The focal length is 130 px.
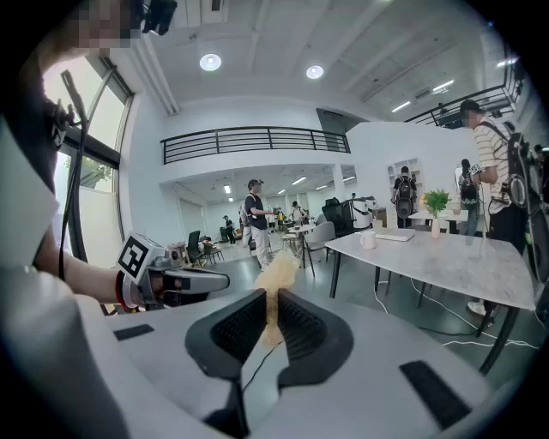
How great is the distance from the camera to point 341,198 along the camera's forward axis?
3.87 meters

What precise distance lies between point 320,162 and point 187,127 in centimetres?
395.1

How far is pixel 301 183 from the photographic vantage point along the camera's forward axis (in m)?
5.00

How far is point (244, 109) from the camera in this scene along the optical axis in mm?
3060

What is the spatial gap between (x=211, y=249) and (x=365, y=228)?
4419mm

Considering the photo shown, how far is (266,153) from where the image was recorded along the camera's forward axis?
3.22m

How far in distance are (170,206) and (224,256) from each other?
79.20 inches

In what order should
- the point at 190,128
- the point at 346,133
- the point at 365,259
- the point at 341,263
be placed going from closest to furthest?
the point at 365,259, the point at 341,263, the point at 190,128, the point at 346,133

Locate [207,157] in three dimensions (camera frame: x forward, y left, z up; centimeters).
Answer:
(282.6, 167.0, 161.8)

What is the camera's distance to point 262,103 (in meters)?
3.19

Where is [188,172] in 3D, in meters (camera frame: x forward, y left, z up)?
(2.721, 2.098, 1.211)

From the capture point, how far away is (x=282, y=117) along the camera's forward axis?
3.40 m

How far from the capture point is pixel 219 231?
475.6 centimetres

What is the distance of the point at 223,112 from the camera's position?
2895 millimetres

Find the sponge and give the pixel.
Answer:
(277, 279)

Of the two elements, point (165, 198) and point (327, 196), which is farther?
point (327, 196)

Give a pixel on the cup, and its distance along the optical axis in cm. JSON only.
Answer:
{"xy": [366, 241], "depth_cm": 65.3}

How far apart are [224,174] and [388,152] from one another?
182.30 inches
